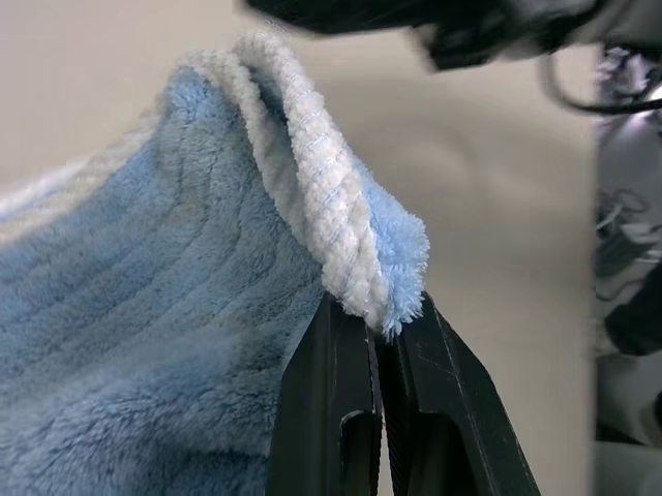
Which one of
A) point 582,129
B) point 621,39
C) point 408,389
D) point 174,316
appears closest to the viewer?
point 408,389

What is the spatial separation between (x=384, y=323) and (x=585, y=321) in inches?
6.75

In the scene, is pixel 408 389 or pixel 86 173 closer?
pixel 408 389

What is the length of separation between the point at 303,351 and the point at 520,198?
0.21 meters

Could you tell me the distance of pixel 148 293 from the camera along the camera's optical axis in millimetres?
119

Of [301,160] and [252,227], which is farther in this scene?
[252,227]

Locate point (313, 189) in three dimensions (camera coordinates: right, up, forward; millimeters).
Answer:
(-3, 11, 77)

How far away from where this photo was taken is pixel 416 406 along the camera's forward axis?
0.06m

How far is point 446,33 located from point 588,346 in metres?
0.15

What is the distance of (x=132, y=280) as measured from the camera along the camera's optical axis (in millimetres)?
121

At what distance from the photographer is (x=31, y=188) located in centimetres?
14.6

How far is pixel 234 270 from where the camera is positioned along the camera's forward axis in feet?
0.39

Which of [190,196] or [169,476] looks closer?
[169,476]

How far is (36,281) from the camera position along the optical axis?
120 millimetres

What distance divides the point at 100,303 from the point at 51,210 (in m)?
0.04

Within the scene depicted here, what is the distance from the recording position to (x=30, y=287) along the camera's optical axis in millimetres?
118

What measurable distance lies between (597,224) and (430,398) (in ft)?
0.77

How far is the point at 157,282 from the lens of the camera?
4.73 inches

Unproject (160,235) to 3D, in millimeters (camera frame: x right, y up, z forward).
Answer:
(-53, 5, 126)

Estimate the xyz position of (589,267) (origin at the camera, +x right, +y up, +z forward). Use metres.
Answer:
(0.140, -0.009, 0.220)

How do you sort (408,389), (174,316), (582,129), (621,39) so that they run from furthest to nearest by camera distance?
(582,129) > (621,39) > (174,316) > (408,389)

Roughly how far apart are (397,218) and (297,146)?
2.5cm

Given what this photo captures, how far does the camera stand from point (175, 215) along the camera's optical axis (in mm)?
128
